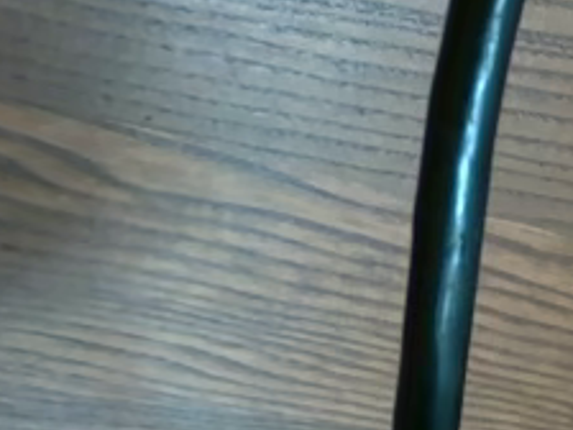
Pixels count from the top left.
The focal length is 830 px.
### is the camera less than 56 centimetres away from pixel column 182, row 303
yes

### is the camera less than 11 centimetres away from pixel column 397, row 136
no

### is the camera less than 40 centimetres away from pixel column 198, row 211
yes

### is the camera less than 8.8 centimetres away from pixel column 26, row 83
no

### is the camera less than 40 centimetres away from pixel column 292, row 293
yes

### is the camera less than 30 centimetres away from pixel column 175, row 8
yes

